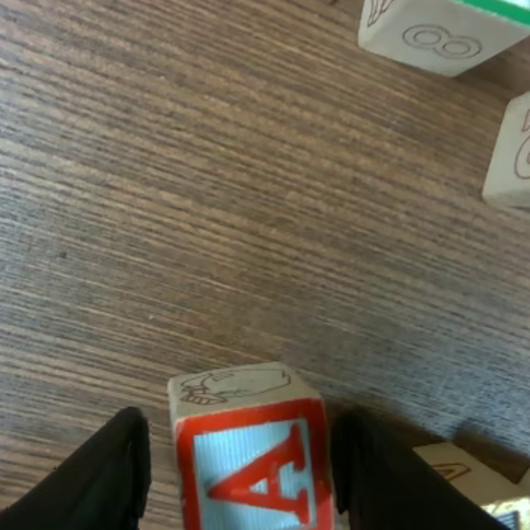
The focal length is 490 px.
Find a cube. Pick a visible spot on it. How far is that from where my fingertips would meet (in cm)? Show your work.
Where the fingertips would meet: at (245, 433), depth ≈ 9.5 cm
Cube: at (252, 458), depth ≈ 9.0 cm
Ahead = object depth - fingertip depth = 9.0 - 9.5 = -0.5 cm
Right of the fingertips ≈ 0.1 cm
Down from the fingertips ≈ 0.3 cm
Distance = √(ahead² + right² + down²) = √((-0.5)² + 0.1² + 0.3²) = 0.6 cm
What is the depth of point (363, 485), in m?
0.080
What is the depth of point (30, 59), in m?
0.118
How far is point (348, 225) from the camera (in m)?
0.133
